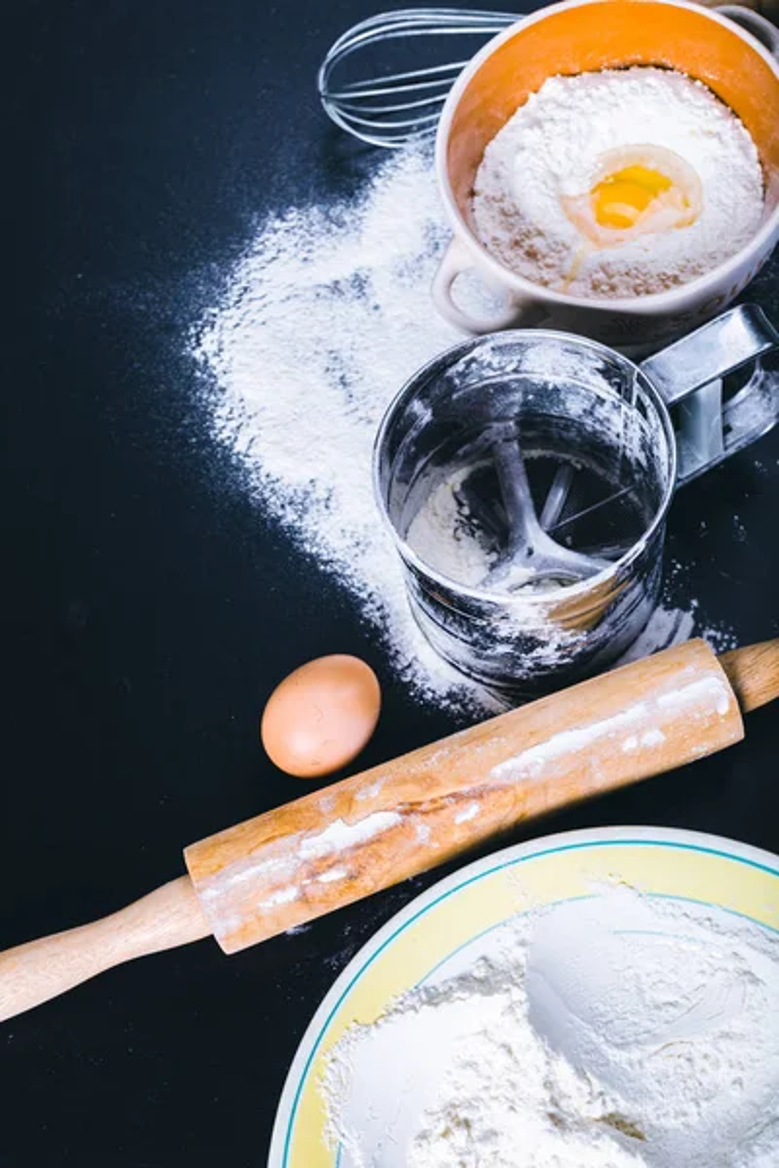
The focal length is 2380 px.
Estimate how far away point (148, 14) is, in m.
1.168
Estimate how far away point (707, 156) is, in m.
1.026
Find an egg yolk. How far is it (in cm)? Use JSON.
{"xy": [628, 195], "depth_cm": 102.4}
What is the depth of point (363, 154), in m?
1.113
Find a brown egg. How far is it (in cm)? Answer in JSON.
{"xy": [322, 715], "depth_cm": 96.9}
